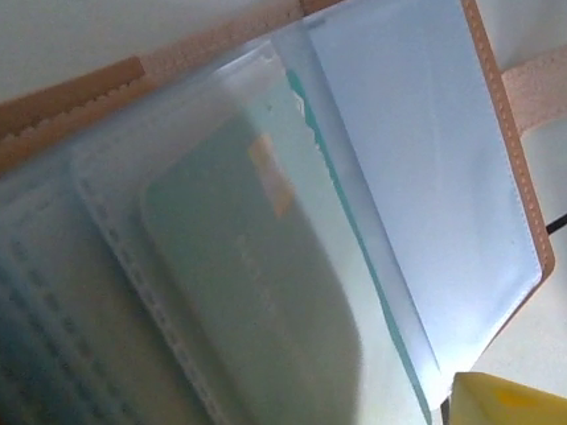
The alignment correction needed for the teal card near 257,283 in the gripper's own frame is 1.5 cm left and 1.9 cm up.
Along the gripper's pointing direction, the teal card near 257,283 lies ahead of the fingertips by 0.9 cm.
